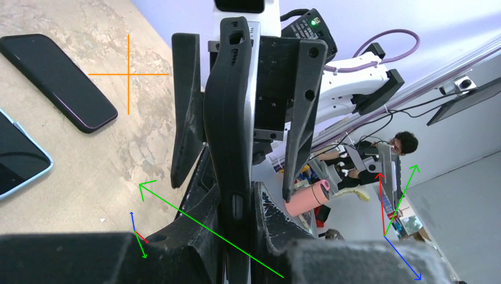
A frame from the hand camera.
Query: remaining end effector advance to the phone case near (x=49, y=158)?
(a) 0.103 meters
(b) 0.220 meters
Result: a
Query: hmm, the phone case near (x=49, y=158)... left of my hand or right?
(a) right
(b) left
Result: b
